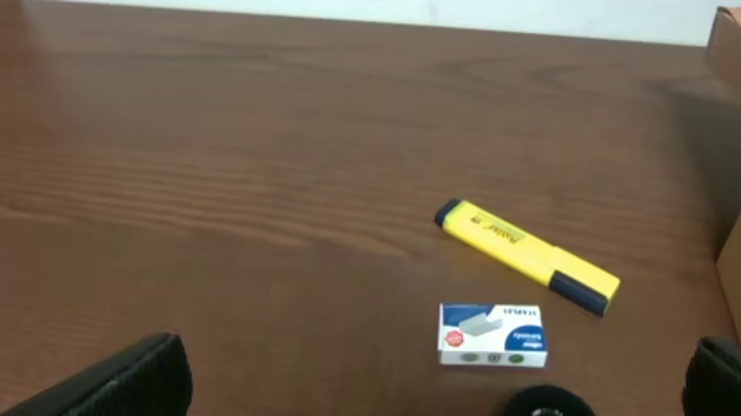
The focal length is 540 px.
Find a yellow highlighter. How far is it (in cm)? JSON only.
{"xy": [556, 270], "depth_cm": 30.6}
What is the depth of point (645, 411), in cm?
25.5
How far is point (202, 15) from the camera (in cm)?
61.4
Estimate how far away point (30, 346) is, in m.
0.271
